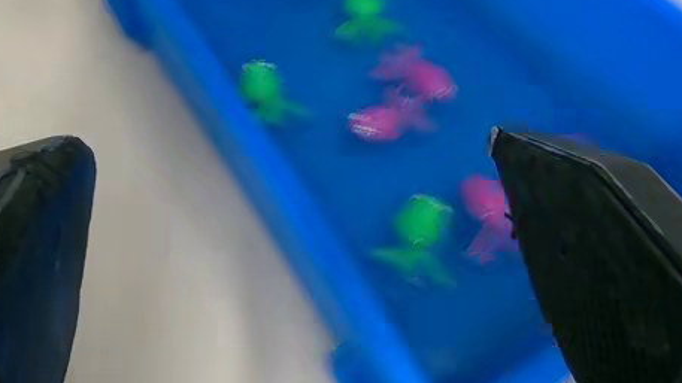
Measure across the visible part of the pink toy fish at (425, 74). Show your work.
True size ~ 4.0 cm
Edges: (382, 56), (457, 88)
Size in pixels = sqrt((457 - 382)**2 + (88 - 56)**2) = 82 px
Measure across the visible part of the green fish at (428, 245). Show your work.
True size ~ 3.5 cm
Edges: (409, 277), (451, 209)
Size in pixels = sqrt((451 - 409)**2 + (277 - 209)**2) = 80 px
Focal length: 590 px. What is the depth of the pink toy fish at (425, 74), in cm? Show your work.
Distance from the camera = focal length * true size / size in pixels = 590 * 4.0 / 82 = 28.8 cm
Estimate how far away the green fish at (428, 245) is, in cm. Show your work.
Distance from the camera = focal length * true size / size in pixels = 590 * 3.5 / 80 = 25.8 cm
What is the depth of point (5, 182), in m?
0.069
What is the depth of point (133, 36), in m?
0.317
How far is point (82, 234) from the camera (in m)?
0.090
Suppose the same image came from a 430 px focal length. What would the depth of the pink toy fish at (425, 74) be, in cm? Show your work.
Distance from the camera = focal length * true size / size in pixels = 430 * 4.0 / 82 = 21.0 cm
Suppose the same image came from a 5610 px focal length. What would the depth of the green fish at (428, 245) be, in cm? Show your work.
Distance from the camera = focal length * true size / size in pixels = 5610 * 3.5 / 80 = 245.4 cm
